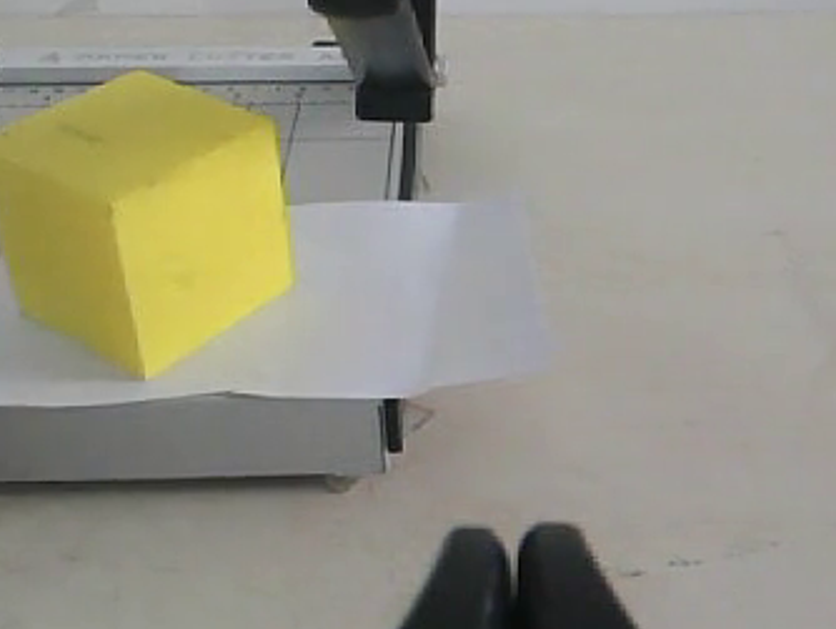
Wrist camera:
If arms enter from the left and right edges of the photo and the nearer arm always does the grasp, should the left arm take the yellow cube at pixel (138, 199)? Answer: Yes.
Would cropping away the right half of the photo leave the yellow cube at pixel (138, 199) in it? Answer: Yes.
